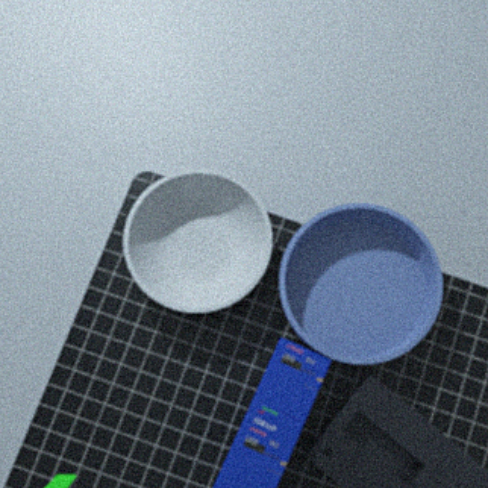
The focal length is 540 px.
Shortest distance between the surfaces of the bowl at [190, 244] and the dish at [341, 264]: 0.009 m
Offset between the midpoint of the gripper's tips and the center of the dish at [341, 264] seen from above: 0.117 m
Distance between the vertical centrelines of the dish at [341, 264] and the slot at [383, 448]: 0.110 m
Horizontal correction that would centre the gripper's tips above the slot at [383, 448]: 0.069 m
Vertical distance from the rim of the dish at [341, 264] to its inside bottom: 0.025 m
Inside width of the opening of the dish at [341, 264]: 0.103 m
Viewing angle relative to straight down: 15 degrees
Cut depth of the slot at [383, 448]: 0.015 m
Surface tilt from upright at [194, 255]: 90 degrees
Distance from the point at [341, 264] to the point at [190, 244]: 0.110 m
